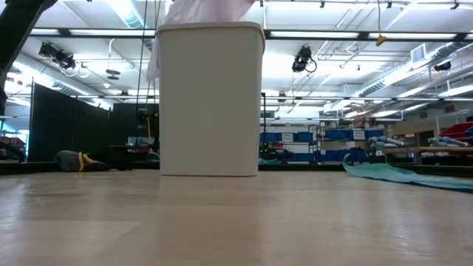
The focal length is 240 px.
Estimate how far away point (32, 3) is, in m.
0.432
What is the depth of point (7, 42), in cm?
40.7
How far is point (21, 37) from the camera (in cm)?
41.9
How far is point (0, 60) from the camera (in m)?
0.400
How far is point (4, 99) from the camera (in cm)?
42.3
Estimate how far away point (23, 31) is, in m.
0.421
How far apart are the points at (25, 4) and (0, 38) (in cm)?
7.7
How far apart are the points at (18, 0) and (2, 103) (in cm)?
18.3
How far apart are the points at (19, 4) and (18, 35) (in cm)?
5.8
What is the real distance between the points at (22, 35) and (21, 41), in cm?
0.9
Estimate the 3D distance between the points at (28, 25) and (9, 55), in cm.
6.4
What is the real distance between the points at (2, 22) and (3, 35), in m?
0.023
